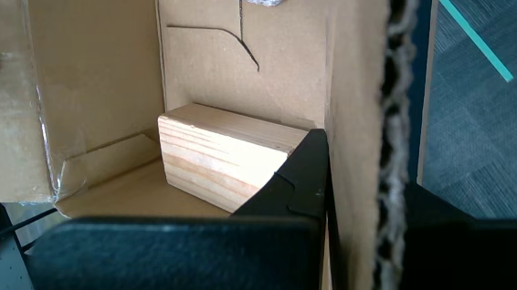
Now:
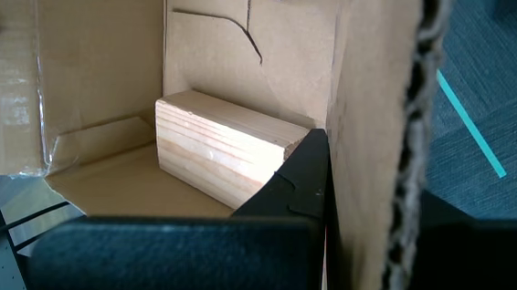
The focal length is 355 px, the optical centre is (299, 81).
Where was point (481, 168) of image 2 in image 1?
[488, 75]
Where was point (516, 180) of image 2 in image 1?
out of view
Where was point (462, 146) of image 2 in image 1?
[467, 56]
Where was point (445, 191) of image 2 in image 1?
[454, 104]
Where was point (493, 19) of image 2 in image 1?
out of view
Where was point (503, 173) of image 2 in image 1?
[510, 77]
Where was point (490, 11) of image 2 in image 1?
out of view
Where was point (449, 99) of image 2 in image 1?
[450, 13]
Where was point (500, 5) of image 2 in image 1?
out of view
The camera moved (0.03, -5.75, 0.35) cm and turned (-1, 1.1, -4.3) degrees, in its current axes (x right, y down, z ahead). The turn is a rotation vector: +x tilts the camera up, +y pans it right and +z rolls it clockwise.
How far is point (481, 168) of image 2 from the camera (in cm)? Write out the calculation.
Match in image 1: (488, 75)
Lens distortion: small
Corrected for the turn = (488, 75) rotated by (1, -1.1, 4.3) degrees = (480, 83)
Parallax in y = 83 - 168 = -85 px
Pixels from centre = 83 - 81 = 2 px
Depth = (focal length * move down - pixels from centre * move ahead) / parallax = (355 * (-5.75) - 2 * 0.35) / (-85) = (-2041.25 - 0.7) / (-85) = -2041.95 / (-85) = 24.0 cm
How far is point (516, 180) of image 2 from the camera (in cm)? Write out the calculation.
Match in image 1: out of view, so can't triangulate
Estimated depth ~ 22.8 cm
